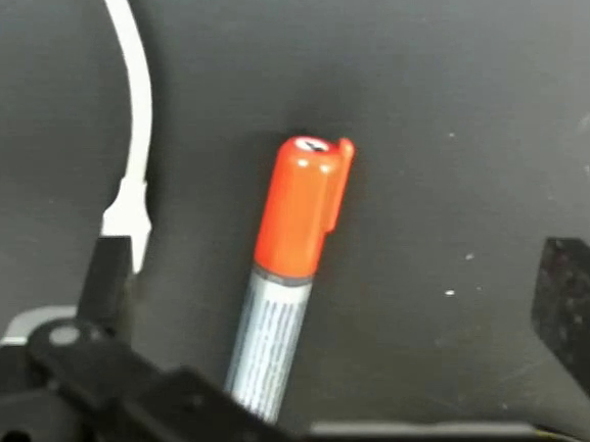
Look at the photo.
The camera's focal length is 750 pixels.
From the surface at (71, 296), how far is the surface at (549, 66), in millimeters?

Approximately 153 millimeters

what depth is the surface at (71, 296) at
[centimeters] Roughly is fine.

Approximately 23 centimeters

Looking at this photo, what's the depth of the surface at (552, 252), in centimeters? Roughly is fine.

Approximately 16 centimeters

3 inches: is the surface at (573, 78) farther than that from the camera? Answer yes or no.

Yes

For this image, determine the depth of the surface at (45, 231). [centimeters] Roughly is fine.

Approximately 22 centimeters

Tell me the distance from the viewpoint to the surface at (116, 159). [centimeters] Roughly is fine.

Approximately 21 centimeters

